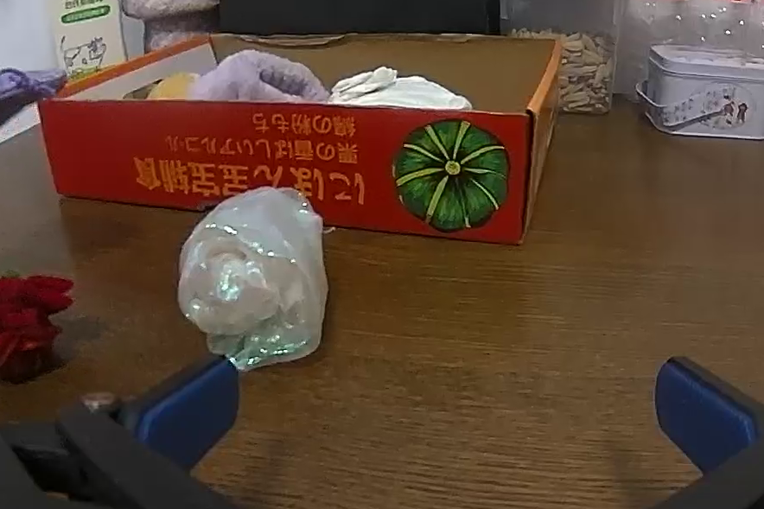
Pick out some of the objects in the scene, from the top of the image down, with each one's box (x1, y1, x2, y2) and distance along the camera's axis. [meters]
- red cardboard box: [39, 35, 561, 243], 0.313 m
- yellow fruit: [148, 73, 199, 99], 0.448 m
- iridescent plastic bag: [178, 188, 328, 370], 0.213 m

